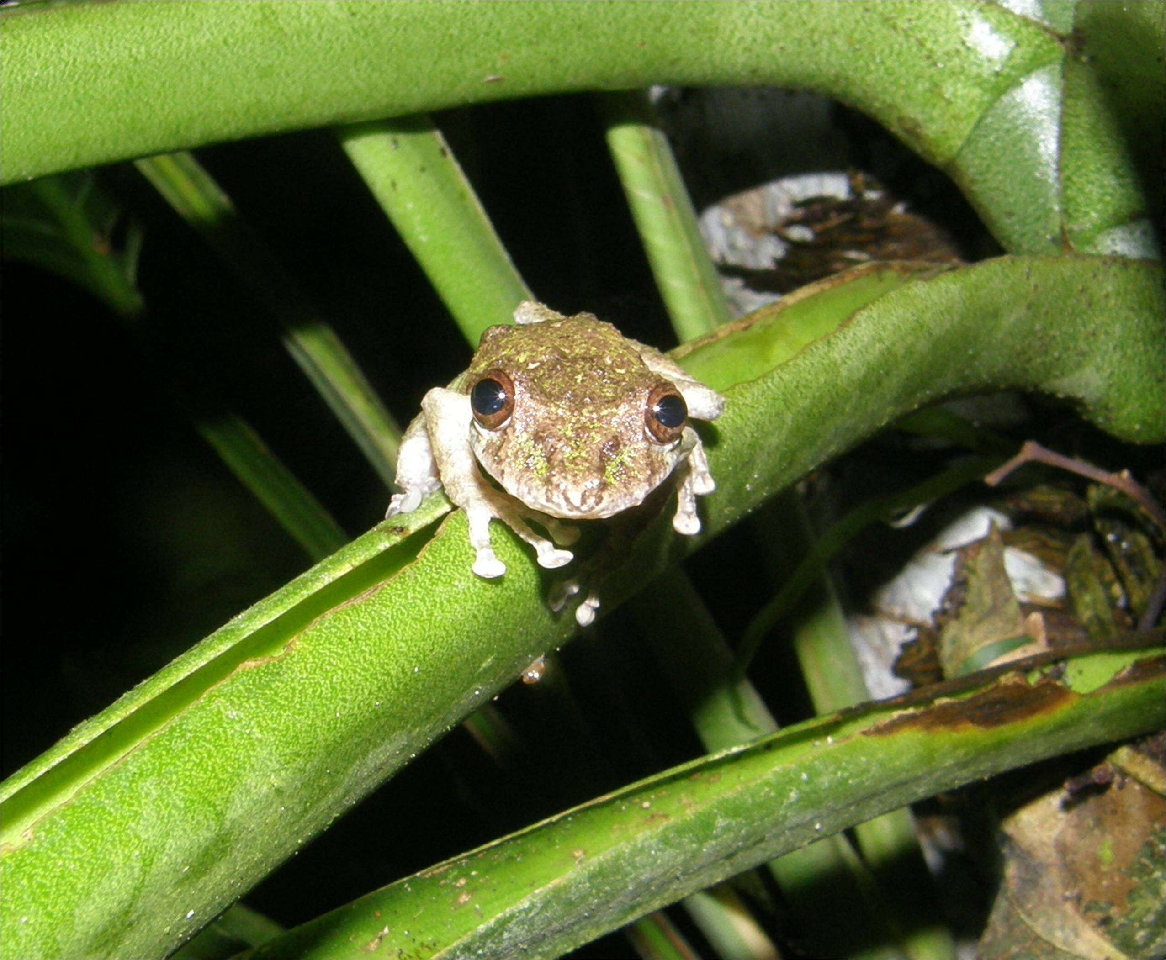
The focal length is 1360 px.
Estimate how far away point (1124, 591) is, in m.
0.151
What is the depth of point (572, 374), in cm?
10.5
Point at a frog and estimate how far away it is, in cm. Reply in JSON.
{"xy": [556, 436], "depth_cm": 10.1}
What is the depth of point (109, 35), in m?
0.103
